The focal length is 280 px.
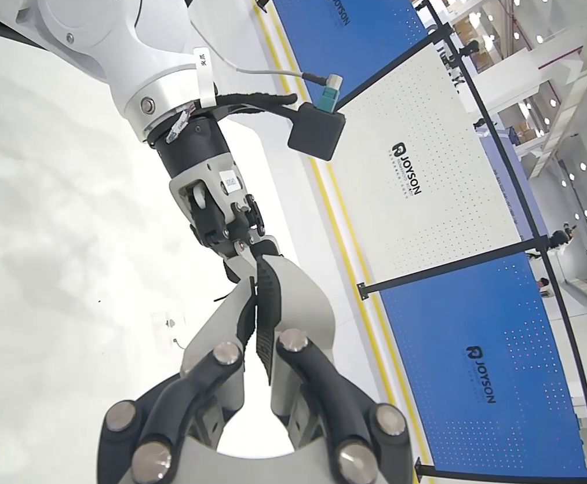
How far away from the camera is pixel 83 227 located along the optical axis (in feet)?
1.04

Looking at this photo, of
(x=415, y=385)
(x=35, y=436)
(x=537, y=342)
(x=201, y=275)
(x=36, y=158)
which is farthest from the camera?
(x=415, y=385)

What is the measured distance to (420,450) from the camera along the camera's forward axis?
6.682ft

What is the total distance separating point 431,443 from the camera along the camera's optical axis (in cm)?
199.3

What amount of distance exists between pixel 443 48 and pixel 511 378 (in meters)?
2.04

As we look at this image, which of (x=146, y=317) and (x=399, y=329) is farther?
(x=399, y=329)

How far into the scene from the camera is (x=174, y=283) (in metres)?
0.39

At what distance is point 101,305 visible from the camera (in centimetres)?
30.4

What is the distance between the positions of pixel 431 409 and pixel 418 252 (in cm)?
112.7

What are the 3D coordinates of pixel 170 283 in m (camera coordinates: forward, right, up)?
(0.385, -0.180, -0.065)

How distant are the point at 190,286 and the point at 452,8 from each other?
22.800ft

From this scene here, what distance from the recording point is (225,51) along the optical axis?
1.88m

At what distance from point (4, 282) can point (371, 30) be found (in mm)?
2447

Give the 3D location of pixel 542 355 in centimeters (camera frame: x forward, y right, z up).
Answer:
(162.1, 140.1, -64.3)

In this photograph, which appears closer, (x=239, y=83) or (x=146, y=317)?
(x=146, y=317)

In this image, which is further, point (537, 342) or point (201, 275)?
point (537, 342)

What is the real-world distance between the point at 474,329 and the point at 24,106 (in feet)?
7.22

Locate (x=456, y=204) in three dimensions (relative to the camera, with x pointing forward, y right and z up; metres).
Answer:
(1.789, 0.962, 0.207)

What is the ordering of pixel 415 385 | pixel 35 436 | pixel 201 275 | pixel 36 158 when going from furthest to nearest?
pixel 415 385 > pixel 201 275 > pixel 36 158 > pixel 35 436

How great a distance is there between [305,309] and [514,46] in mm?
7719

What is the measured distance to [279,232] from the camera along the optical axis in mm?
635

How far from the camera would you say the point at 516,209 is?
1.65 metres

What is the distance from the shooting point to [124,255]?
0.35 metres
